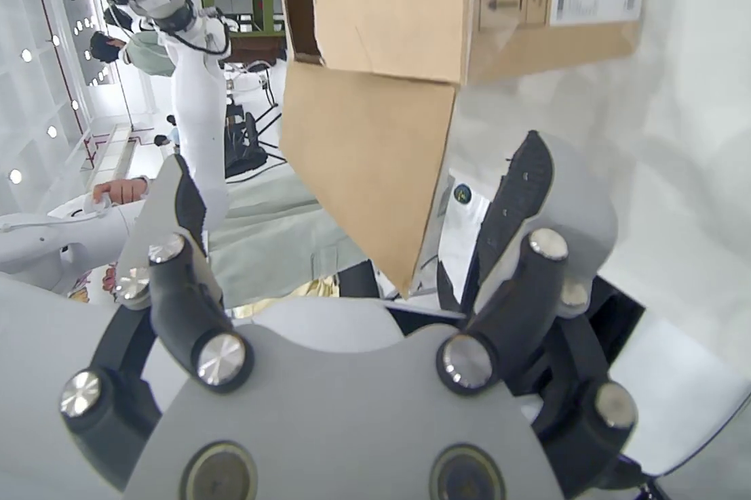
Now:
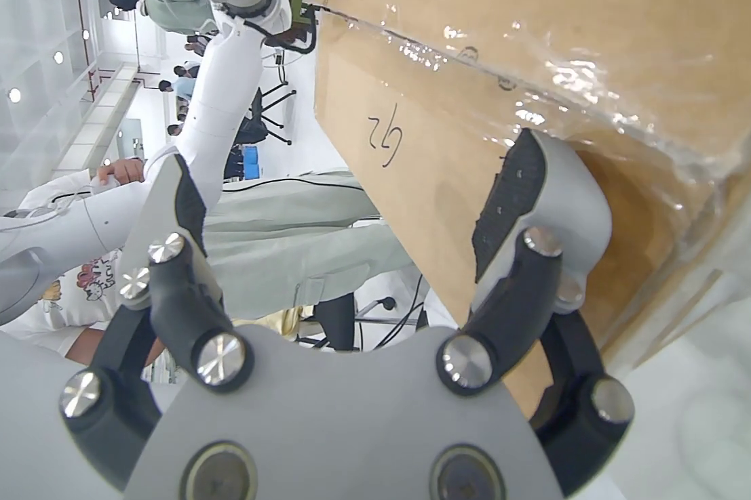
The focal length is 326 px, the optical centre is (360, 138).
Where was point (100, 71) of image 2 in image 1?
[95, 137]
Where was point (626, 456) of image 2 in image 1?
hidden
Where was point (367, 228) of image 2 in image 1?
hidden
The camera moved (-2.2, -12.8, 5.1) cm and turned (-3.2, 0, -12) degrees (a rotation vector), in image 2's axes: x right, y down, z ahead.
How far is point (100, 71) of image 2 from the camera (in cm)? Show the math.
Match in image 1: (95, 137)
Lens distortion: too large to triangulate
Depth ≈ 521.9 cm
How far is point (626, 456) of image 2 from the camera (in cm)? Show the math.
Match in image 1: hidden, so can't triangulate
Depth ≈ 21.8 cm
